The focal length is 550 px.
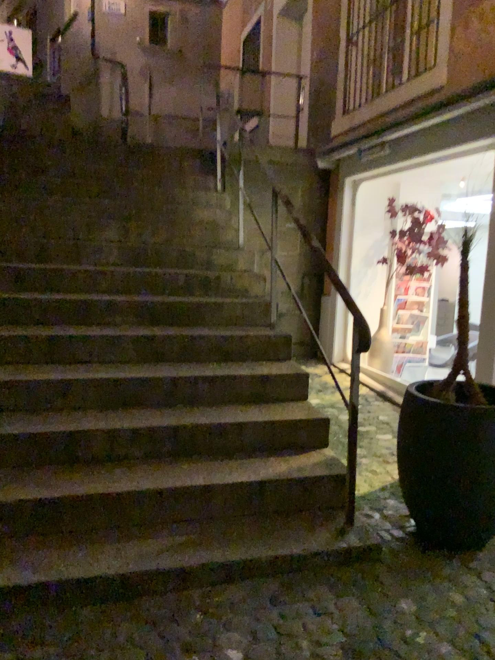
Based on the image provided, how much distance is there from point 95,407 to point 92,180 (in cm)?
275

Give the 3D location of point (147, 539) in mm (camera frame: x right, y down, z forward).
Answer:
(-398, 864, 2186)

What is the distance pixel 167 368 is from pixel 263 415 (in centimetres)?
60

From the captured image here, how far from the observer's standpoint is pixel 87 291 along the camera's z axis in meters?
3.50

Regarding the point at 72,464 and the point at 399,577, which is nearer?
the point at 399,577

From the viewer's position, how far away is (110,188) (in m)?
4.72

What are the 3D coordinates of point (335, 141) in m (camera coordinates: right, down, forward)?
(0.79, -1.61, 4.88)

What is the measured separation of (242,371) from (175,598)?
1.34 meters

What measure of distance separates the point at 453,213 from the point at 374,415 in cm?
193

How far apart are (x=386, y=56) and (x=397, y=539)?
151 inches

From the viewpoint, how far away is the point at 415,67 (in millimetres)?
4207

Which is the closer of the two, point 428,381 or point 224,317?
point 428,381

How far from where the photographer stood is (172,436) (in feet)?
8.68

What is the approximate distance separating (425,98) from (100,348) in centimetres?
269

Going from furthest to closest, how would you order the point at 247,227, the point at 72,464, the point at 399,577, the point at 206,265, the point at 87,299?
the point at 247,227
the point at 206,265
the point at 87,299
the point at 72,464
the point at 399,577

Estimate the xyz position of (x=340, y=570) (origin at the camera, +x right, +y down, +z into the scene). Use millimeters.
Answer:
(374, 984, 2178)

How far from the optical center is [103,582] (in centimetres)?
203

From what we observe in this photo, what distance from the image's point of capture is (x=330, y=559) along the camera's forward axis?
2.22 metres

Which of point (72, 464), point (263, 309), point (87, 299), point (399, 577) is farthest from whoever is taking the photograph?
point (263, 309)

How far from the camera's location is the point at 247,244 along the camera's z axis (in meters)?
4.16

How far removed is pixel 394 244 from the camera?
465cm

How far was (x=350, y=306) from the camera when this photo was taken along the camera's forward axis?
2.25 metres

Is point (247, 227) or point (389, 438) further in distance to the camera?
point (247, 227)
